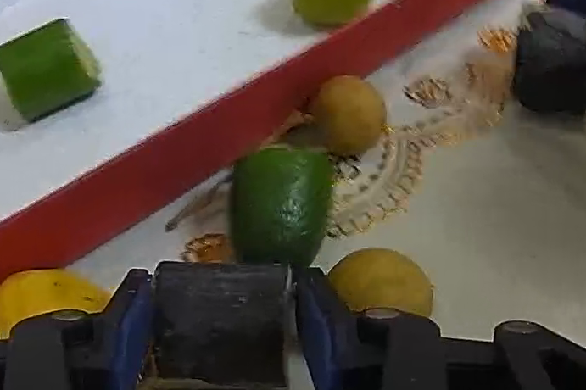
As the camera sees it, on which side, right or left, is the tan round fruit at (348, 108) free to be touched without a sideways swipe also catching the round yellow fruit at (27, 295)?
right
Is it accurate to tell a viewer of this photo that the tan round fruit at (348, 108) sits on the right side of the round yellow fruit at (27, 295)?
yes
